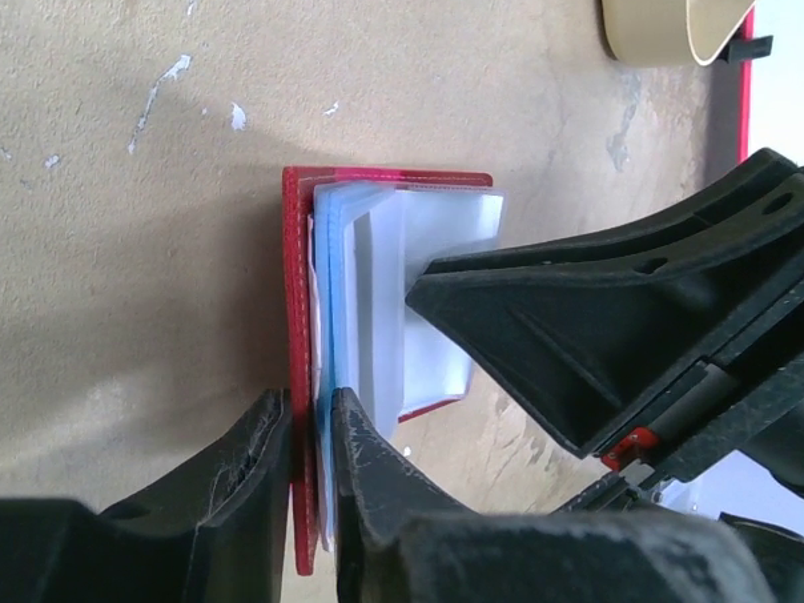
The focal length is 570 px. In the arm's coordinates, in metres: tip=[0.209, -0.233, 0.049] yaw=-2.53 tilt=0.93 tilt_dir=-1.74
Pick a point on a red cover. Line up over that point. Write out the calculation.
Red cover: at (302, 479)
Spot straight below the gripper: (221, 361)
Gap right in the picture ≈ -0.010 m (measured parallel to the ground, though from here the point appears right of the landing spot)
Gap up in the picture ≈ -0.015 m
Picture right, in the arm's axes = (cos(yaw), sin(yaw)) = (cos(-2.53), sin(-2.53)) = (-0.819, -0.574)
Picture up, in the arm's axes = (-sin(yaw), cos(yaw)) = (0.574, -0.819)
Move = gap right × picture right + gap up × picture up = -0.010 × (-0.819, -0.574) + (-0.015) × (0.574, -0.819) = (0.000, 0.018) m
New position = tip + move = (0.209, -0.233) + (0.000, 0.018) = (0.209, -0.215) m
Length of the move = √(0.000² + 0.018²) = 0.018 m
Lined up before the move (within 0.02 m)? 0.018 < 0.02, so yes
